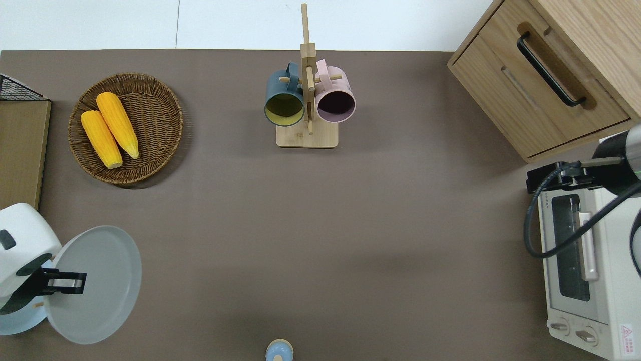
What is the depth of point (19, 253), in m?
0.34
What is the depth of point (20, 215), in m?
0.36
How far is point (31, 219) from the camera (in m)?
0.36
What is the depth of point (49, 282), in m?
0.43
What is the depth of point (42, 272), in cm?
41.4
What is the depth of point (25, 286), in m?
0.39
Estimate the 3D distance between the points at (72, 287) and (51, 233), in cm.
11.9
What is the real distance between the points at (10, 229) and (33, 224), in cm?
1.8
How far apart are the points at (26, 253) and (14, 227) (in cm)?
3.2
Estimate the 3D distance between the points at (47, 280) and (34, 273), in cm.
2.8
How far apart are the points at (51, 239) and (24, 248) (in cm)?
2.3
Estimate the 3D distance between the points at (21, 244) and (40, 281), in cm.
8.9
